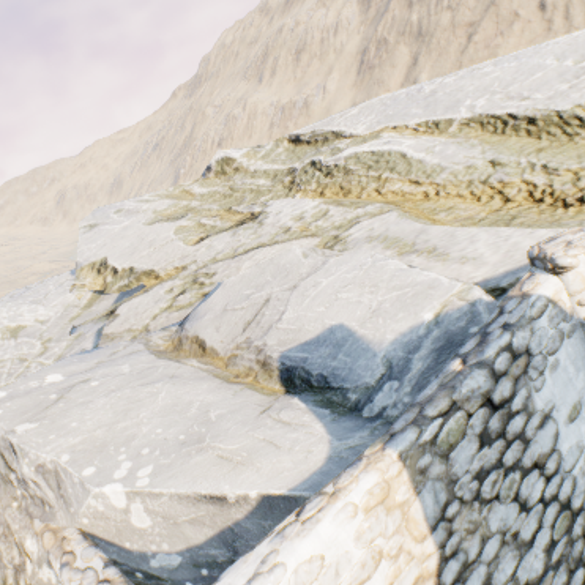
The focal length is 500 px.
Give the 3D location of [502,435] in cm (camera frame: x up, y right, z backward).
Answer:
(-134, 195, -534)

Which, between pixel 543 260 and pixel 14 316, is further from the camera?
pixel 14 316

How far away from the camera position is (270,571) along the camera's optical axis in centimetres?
383

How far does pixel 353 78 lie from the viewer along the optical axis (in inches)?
2369

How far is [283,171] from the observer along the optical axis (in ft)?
45.4

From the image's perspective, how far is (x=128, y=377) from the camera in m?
7.07

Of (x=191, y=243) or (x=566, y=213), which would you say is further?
(x=191, y=243)

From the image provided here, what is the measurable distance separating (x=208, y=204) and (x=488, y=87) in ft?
24.9

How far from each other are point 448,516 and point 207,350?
13.6ft

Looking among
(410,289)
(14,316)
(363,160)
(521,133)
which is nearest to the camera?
(410,289)

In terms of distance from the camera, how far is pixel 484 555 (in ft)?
16.6

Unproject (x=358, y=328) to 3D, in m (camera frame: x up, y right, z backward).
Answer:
(-0.43, 0.79, -6.69)

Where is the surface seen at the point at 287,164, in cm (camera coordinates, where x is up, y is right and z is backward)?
(360, -20, -1390)

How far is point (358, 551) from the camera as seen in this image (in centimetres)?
423

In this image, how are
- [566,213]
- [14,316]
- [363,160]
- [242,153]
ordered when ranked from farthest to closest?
[242,153]
[14,316]
[363,160]
[566,213]

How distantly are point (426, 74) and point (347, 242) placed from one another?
4250 cm

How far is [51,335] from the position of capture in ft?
39.9

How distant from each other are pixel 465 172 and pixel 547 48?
4070mm

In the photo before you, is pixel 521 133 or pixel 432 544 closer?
pixel 432 544

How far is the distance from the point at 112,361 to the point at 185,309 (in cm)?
301

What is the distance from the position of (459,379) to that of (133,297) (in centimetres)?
870

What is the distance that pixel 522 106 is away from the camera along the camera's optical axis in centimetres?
1090

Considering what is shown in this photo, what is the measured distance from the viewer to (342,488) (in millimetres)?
4368
